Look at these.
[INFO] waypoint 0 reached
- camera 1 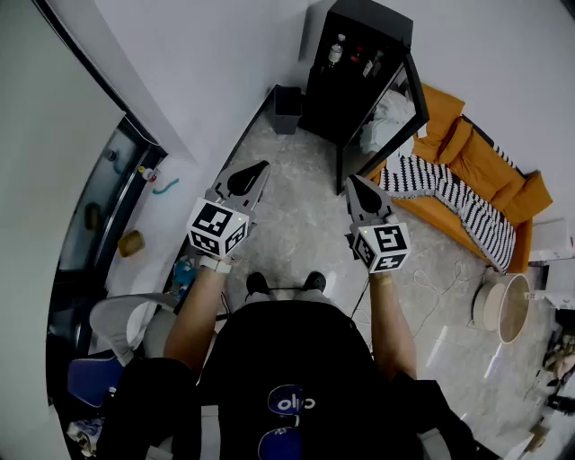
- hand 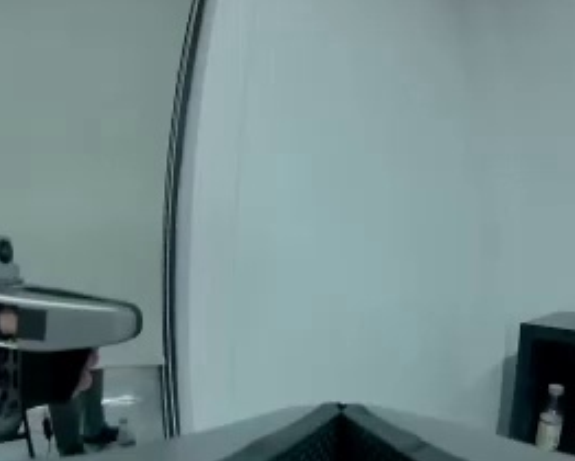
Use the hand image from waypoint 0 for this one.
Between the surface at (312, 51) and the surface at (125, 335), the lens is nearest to the surface at (125, 335).
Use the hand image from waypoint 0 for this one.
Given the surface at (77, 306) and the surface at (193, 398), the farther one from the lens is the surface at (193, 398).
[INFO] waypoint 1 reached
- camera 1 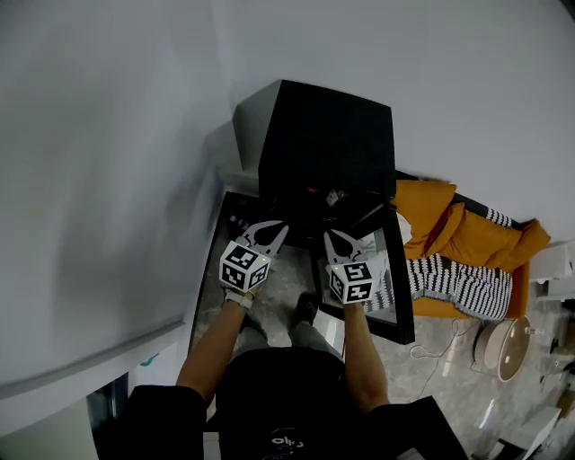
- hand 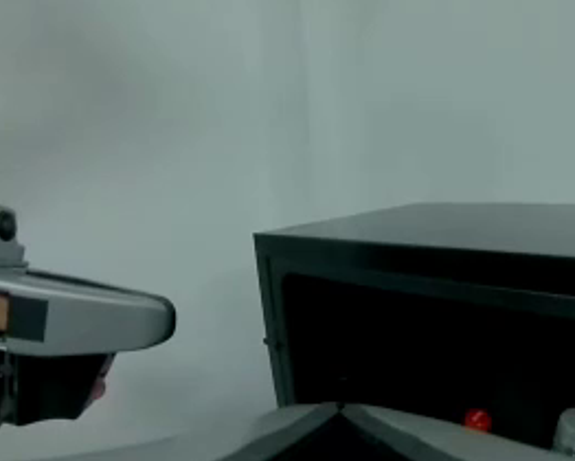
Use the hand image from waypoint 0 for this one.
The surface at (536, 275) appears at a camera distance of 37.4 inches.
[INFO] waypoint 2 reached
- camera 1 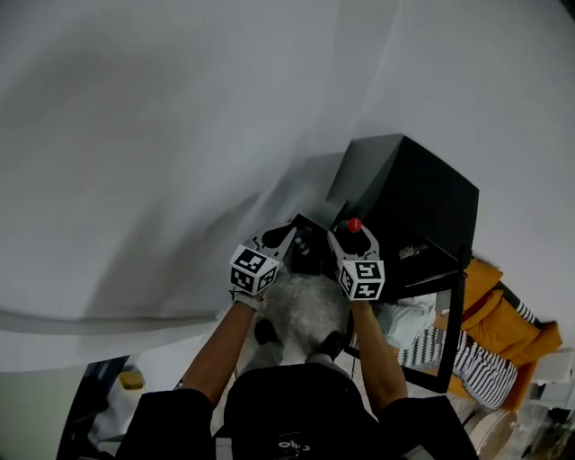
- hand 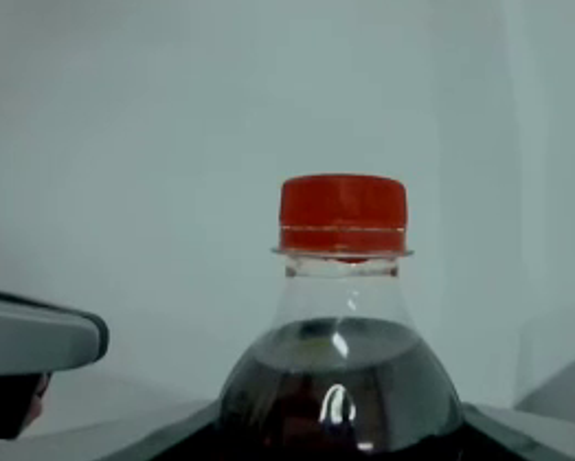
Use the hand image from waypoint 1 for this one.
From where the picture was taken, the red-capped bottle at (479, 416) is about 11.7 inches away.
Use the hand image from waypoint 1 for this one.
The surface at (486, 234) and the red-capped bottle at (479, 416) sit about 9.2 inches from each other.
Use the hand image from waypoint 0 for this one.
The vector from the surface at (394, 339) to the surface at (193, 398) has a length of 23.5 inches.
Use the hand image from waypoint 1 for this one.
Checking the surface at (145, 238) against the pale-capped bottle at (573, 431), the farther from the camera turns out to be the surface at (145, 238).
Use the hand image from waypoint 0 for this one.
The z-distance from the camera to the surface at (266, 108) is 31.8 inches.
